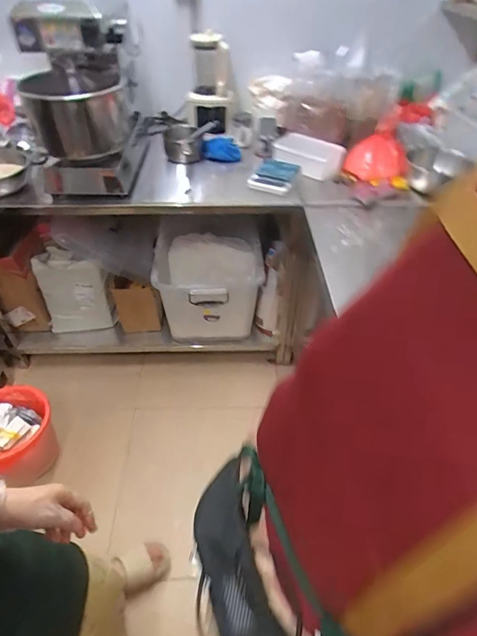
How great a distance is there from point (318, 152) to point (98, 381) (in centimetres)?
127.1

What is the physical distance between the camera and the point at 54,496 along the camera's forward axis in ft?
1.687

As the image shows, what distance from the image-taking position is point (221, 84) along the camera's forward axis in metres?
1.462

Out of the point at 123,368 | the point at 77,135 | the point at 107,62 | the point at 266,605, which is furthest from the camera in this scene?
the point at 123,368

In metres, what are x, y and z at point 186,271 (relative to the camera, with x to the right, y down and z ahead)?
(-0.244, -0.219, 1.852)

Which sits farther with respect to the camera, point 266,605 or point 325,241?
point 325,241

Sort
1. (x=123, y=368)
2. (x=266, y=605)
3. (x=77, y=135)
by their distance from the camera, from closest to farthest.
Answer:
1. (x=266, y=605)
2. (x=77, y=135)
3. (x=123, y=368)

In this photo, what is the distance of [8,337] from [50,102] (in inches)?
38.46

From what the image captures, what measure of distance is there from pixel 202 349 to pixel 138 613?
0.927 meters

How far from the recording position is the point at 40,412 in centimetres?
133.6

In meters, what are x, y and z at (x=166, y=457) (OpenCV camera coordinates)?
(-0.283, 0.551, 1.549)

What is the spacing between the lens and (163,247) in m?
1.842

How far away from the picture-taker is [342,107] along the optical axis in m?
1.414

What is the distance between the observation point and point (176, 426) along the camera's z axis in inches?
62.76

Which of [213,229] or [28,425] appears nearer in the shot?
[28,425]

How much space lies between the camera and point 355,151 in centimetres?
134.4

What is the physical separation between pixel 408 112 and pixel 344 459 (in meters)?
1.492

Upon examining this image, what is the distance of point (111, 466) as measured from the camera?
61.86 inches

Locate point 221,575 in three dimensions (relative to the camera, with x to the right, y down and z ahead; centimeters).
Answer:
(-2.1, 32.2, 49.0)

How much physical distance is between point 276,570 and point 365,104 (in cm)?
145.2

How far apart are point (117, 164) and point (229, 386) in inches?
35.38

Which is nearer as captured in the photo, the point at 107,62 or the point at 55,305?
the point at 107,62

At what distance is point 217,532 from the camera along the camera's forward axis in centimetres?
51.1
